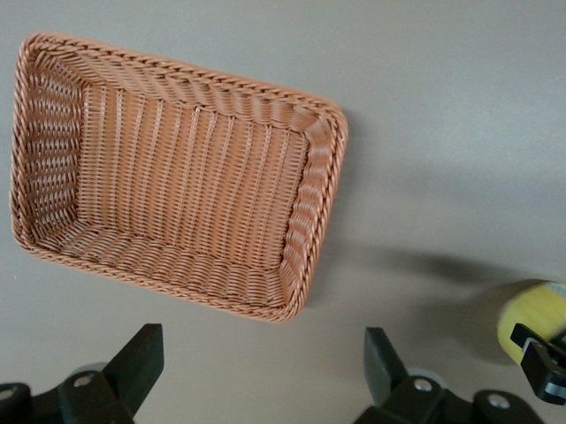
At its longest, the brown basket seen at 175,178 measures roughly 34 cm.
